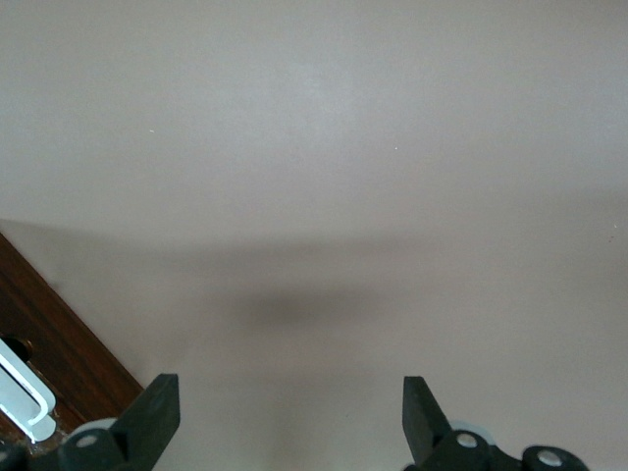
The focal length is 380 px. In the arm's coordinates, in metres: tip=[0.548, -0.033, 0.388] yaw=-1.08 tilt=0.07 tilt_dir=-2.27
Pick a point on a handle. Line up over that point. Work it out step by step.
Handle: pixel (25, 392)
Where the gripper would land: (299, 215)
Error right in the image ≈ -0.301 m
Error up in the image ≈ -0.160 m
Image right, in the arm's axes = (cos(yaw), sin(yaw)) = (cos(-1.08), sin(-1.08)) = (0.471, -0.882)
Image up, in the arm's axes = (-sin(yaw), cos(yaw)) = (0.882, 0.471)
Move = error right × image right + error up × image up = -0.301 × (0.471, -0.882) + (-0.160) × (0.882, 0.471) = (-0.283, 0.190) m
Goal = tip + move = (0.548, -0.033) + (-0.283, 0.190) = (0.265, 0.157) m
Length of the move = √((-0.283)² + 0.190²) = 0.341 m
Lined up before the move (within 0.02 m)? 0.341 ≥ 0.02, so no
